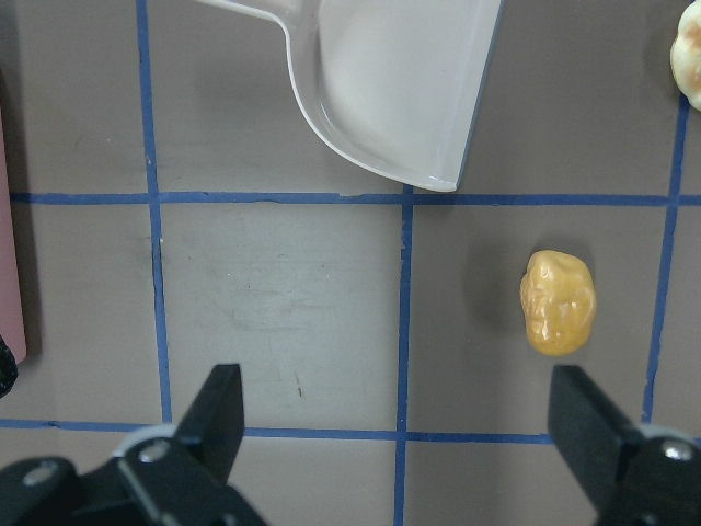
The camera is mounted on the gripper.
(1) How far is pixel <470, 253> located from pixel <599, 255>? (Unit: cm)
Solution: The distance of pixel <470, 253> from pixel <599, 255> is about 12.0 centimeters.
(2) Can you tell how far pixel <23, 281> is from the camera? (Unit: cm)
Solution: From the viewpoint of this photo, pixel <23, 281> is 48.2 centimeters away.
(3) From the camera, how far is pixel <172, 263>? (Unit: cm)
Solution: The z-distance from the camera to pixel <172, 263> is 47.6 centimeters.
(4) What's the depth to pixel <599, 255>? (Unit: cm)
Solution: Looking through the camera, pixel <599, 255> is about 47.1 centimeters away.
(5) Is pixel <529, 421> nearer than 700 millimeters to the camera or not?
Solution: Yes
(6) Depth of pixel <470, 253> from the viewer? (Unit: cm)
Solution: The z-distance from the camera to pixel <470, 253> is 47.1 centimeters.
